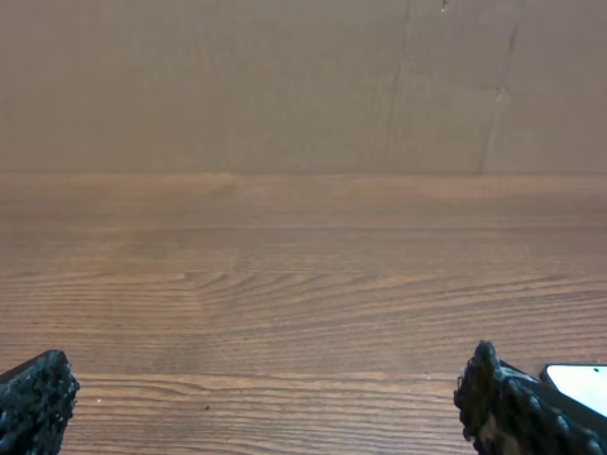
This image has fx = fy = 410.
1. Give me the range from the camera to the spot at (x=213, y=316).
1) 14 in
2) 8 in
1
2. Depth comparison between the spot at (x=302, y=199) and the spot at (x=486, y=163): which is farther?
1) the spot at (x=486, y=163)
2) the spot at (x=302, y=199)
1
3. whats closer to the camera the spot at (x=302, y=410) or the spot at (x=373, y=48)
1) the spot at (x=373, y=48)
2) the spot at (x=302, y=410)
2
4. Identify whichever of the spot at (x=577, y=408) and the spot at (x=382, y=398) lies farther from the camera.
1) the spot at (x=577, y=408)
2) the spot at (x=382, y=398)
2
